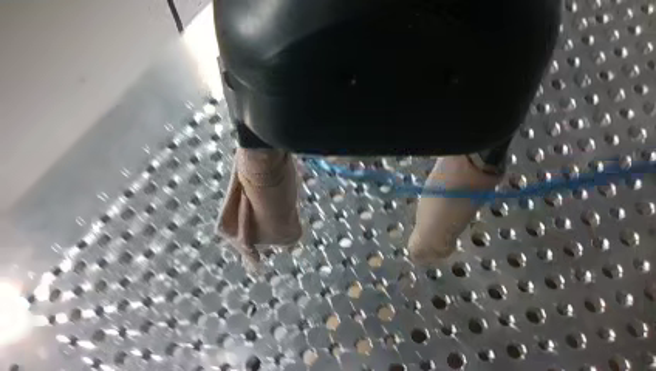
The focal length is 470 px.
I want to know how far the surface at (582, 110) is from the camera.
10.6 inches

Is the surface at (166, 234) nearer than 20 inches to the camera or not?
Yes

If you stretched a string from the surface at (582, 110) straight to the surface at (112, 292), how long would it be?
11.2 inches

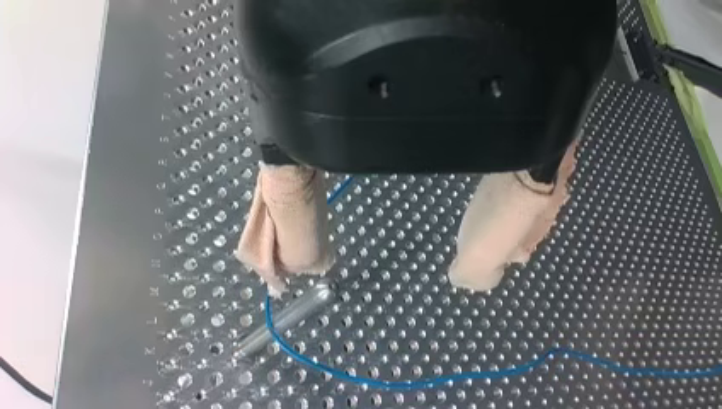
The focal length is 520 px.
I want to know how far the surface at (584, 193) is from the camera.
24.5 inches

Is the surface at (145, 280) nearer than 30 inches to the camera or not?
Yes

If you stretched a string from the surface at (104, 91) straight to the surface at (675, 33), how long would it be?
37.3 inches

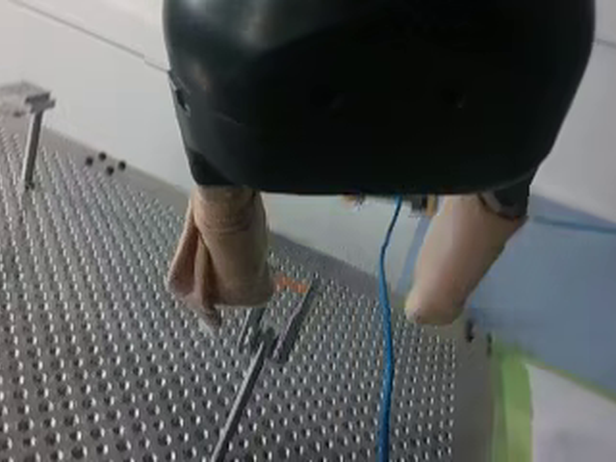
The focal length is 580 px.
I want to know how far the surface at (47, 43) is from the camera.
48.3 inches

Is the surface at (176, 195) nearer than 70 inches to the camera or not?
Yes

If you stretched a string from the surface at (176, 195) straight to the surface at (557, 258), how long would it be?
26.0 inches

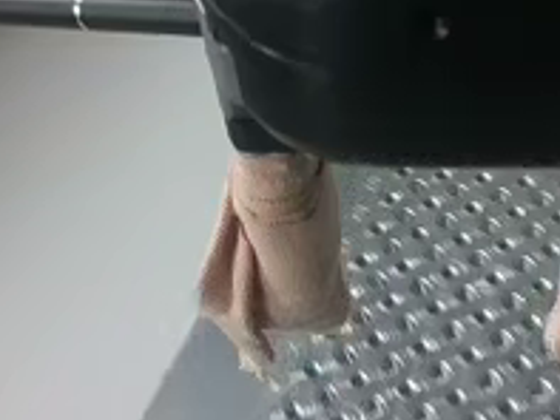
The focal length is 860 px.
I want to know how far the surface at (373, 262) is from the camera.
15.1 inches

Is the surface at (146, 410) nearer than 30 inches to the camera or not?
Yes

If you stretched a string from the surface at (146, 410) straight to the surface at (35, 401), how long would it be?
40.0 inches

